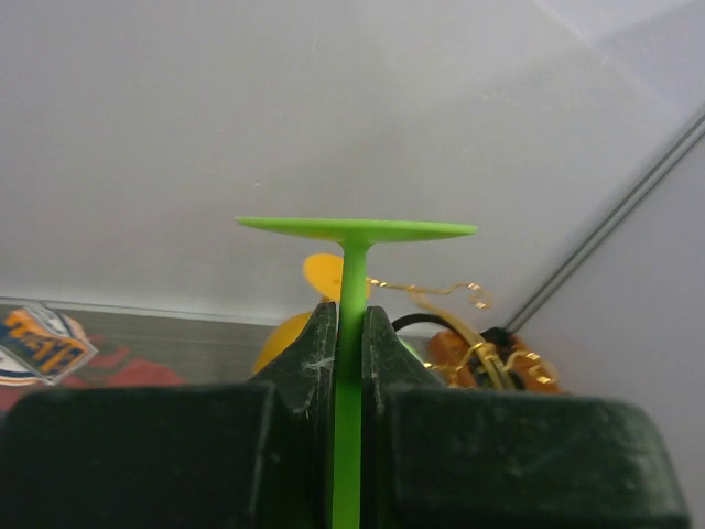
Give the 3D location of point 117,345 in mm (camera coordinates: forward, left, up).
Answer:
(543, 298, -100)

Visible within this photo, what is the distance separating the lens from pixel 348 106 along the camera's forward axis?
0.54 meters

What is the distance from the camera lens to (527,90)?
0.62 m

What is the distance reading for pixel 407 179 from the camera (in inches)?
25.61

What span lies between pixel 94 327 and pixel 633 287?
3.043ft

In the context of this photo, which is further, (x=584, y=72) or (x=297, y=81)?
(x=584, y=72)

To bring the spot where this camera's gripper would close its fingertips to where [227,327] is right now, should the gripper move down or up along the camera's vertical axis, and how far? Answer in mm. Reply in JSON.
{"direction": "down", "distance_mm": 79}

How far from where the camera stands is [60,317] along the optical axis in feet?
1.75

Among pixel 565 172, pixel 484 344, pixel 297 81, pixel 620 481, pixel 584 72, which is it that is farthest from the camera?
pixel 565 172

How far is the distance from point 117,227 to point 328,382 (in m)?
0.55

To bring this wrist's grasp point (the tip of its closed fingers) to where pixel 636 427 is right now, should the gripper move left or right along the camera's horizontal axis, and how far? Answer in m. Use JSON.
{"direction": "right", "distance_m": 0.024}

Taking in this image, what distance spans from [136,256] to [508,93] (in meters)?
0.56

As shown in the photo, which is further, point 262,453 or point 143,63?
point 143,63

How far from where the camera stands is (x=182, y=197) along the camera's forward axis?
21.59 inches

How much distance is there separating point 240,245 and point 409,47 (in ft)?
1.13

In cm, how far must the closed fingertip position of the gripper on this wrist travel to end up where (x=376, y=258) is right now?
59.5

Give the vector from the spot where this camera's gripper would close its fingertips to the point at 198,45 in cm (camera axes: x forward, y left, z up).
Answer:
(29.4, 15.7, 24.5)

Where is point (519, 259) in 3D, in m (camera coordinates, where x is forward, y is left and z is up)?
(0.884, -0.342, 0.013)

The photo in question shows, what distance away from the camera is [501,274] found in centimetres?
90.0

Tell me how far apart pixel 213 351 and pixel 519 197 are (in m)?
0.57

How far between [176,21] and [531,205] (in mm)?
633

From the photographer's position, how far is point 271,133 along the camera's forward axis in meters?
0.53

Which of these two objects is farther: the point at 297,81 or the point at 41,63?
the point at 297,81

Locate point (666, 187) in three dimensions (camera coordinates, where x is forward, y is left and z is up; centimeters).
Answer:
(80.9, -59.5, 14.8)

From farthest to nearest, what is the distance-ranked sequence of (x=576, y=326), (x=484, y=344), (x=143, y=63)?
(x=576, y=326) > (x=143, y=63) > (x=484, y=344)

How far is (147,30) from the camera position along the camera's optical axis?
16.52 inches

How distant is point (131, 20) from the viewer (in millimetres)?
410
